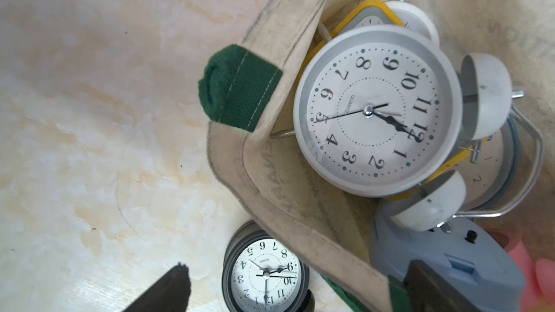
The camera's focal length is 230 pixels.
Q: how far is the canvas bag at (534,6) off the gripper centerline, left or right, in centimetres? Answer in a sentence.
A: For the fingers to line up with the canvas bag at (534,6), the hand should shift 16.6 centimetres to the right.
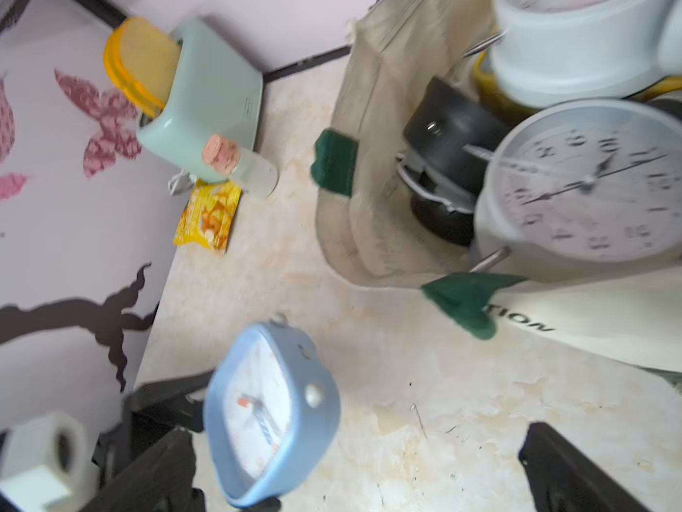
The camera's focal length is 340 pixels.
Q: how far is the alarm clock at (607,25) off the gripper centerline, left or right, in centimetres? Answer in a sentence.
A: For the fingers to line up with the alarm clock at (607,25), the hand should shift 12.4 centimetres to the right.
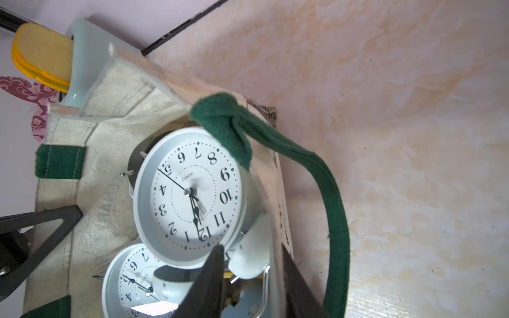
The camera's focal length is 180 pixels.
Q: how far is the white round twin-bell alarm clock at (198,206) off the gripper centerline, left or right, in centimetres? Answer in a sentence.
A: For the fingers to line up with the white round twin-bell alarm clock at (198,206), the hand should shift 4.1 centimetres to the left.
